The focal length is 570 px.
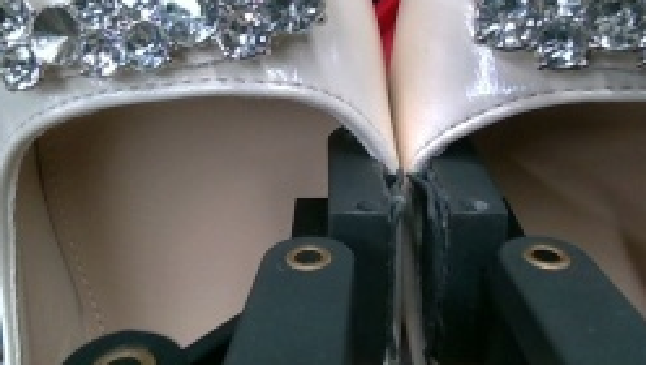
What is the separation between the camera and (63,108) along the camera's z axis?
9.3 cm

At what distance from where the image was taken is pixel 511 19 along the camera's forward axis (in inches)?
3.27

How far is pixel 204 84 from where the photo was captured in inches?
3.57

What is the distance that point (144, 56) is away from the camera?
8.8cm

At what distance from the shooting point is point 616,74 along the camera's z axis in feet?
0.282

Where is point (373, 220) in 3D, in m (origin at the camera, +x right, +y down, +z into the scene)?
(0.007, 0.005, 0.078)

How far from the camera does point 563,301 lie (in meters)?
0.064

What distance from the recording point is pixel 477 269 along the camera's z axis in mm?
77

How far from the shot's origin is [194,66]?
0.091 metres

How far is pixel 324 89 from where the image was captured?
9.1 centimetres
